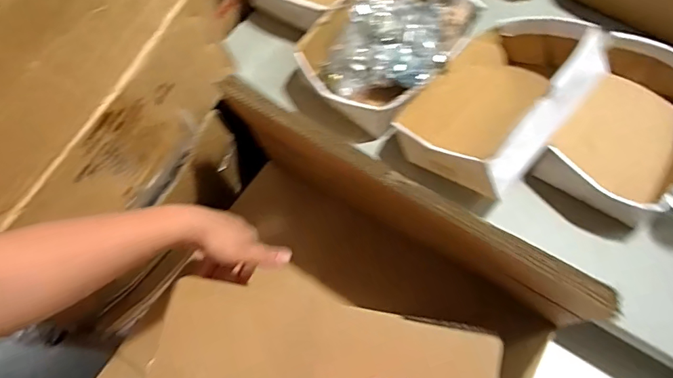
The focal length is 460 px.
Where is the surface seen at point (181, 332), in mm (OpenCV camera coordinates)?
(-171, 160, 532)

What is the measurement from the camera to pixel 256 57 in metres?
0.733

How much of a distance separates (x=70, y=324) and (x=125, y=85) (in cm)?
33.9

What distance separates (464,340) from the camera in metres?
0.491

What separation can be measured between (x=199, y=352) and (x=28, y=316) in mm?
174

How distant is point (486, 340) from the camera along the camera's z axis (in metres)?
0.490

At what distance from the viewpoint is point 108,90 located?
20.51 inches

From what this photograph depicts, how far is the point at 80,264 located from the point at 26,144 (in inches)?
5.47

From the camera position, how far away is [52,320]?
24.70 inches

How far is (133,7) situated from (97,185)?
0.665 feet

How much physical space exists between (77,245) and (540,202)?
1.719 ft

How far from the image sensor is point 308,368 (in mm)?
507

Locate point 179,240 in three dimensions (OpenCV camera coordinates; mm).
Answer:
(-158, 53, 486)

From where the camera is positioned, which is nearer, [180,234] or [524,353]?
[180,234]

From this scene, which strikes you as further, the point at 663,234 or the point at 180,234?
the point at 663,234

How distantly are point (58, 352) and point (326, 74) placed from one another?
1.251 meters

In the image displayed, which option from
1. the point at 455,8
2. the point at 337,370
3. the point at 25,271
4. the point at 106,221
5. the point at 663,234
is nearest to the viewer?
the point at 25,271

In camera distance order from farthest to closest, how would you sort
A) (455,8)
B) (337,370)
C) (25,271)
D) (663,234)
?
(455,8), (663,234), (337,370), (25,271)

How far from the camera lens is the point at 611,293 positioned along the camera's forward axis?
0.405m

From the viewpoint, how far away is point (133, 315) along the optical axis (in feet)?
2.518

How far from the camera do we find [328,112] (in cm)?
70.1

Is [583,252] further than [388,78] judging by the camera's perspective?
No

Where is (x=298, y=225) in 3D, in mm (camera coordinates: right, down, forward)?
(-55, 55, 701)
